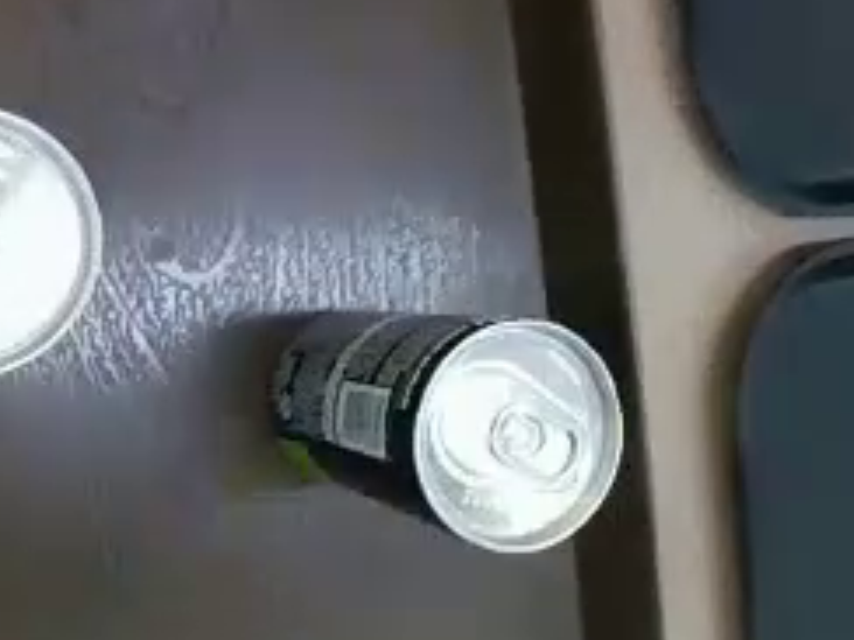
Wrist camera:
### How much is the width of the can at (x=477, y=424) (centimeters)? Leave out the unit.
4.7

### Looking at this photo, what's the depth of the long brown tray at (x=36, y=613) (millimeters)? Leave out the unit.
359

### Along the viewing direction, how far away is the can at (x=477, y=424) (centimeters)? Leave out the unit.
27.4

